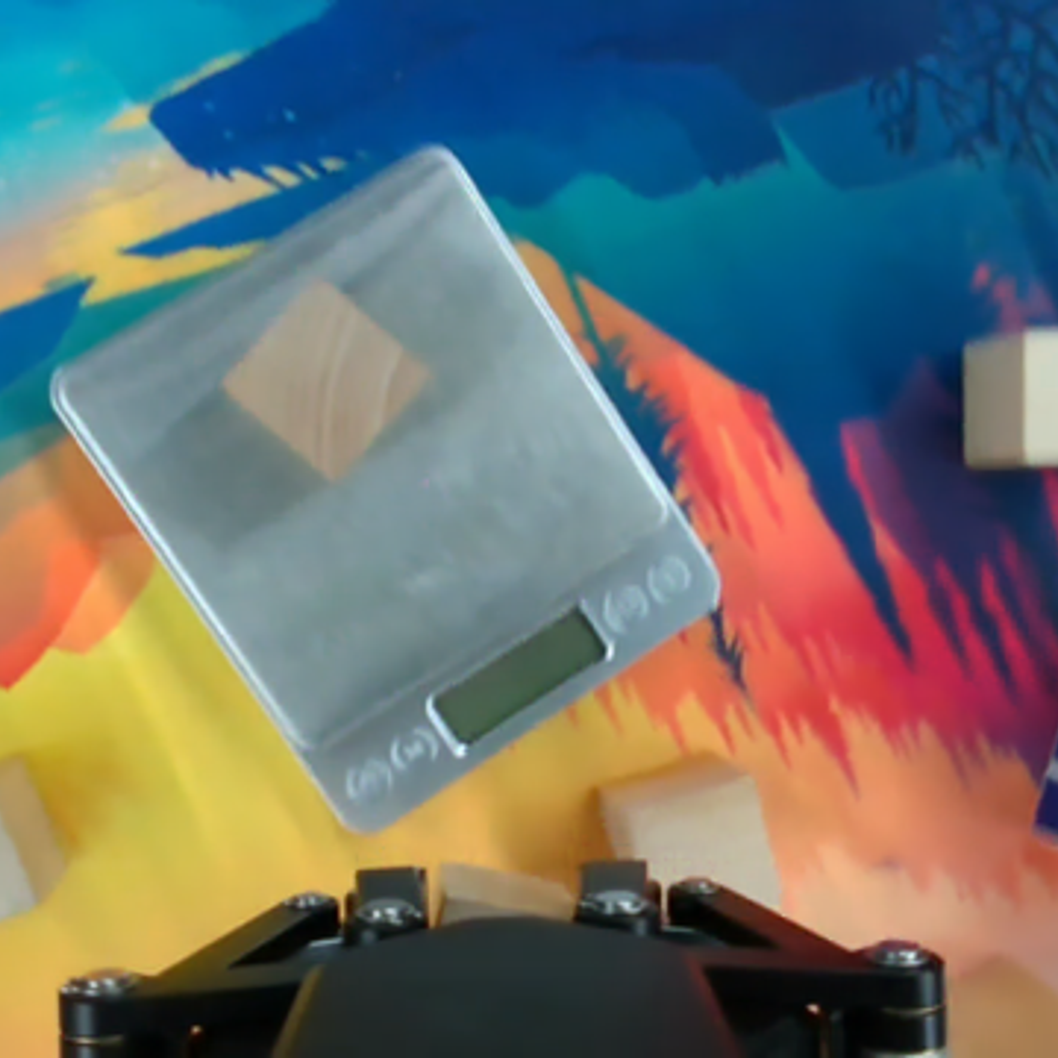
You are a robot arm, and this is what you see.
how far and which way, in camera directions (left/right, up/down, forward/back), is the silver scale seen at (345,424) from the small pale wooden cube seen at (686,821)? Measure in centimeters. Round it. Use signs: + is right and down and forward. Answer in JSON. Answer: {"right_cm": -7, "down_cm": -9, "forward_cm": -3}
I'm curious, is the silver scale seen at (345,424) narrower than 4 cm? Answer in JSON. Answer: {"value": false}
